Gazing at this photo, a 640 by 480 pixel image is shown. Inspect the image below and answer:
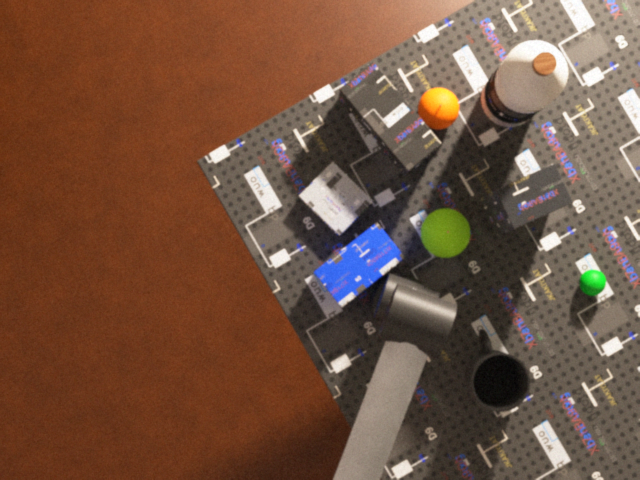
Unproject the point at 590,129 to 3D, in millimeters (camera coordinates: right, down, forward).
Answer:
(415, -169, 1942)

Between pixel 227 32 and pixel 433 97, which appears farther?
pixel 227 32

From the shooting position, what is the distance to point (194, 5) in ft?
9.283

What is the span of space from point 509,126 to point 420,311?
0.560 m

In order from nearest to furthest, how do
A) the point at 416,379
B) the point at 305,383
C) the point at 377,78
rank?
the point at 416,379 < the point at 377,78 < the point at 305,383

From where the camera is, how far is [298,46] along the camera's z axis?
111.25 inches

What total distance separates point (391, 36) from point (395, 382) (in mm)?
1475

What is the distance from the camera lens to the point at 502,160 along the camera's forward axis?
1.940m

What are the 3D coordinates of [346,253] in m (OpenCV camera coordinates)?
(0.039, 0.020, 1.862)

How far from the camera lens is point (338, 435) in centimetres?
279.4

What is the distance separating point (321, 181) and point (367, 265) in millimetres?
152

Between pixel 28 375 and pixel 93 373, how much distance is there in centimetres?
14.4

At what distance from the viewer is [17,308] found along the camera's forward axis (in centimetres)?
280.5

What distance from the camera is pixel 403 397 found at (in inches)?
59.00

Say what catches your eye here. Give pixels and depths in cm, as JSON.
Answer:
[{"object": "box", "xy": [388, 118], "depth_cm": 185.4}]

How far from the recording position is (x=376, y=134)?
6.116 feet

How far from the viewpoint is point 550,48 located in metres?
1.696

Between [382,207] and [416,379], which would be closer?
[416,379]
